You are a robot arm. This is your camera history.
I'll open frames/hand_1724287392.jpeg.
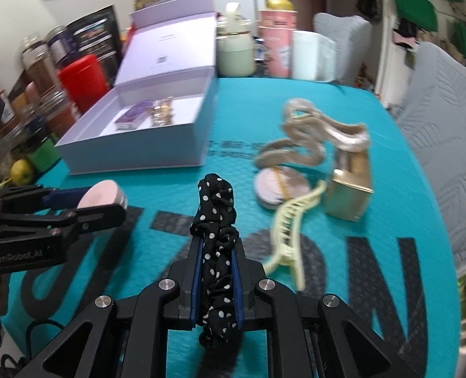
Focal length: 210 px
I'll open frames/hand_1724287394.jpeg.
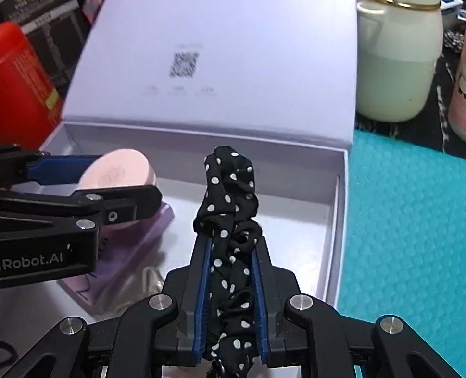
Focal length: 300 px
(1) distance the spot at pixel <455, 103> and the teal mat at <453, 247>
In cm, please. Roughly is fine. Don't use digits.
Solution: Fifteen centimetres.
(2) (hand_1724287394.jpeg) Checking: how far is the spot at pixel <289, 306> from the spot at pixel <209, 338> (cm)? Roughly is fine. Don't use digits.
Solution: Three centimetres.
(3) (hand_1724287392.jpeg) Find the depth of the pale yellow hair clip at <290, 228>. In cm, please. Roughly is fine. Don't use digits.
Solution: Sixteen centimetres.
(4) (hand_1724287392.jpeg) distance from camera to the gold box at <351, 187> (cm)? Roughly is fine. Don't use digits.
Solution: Fifteen centimetres.
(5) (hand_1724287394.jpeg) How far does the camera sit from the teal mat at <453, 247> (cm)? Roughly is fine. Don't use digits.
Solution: Sixteen centimetres.
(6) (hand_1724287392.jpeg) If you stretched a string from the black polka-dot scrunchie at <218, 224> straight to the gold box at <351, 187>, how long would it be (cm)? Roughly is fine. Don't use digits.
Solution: Eleven centimetres.
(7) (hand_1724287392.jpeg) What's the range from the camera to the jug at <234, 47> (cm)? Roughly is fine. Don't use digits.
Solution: Thirty-nine centimetres.
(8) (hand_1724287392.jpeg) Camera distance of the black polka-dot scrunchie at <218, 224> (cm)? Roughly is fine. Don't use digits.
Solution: Eleven centimetres.
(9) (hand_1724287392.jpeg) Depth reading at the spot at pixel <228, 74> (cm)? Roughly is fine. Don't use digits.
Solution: Forty-five centimetres.
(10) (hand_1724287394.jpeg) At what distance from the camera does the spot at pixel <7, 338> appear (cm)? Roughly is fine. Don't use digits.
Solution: Sixteen centimetres.
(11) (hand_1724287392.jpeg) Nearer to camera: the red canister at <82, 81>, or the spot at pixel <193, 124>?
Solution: The spot at pixel <193, 124>.
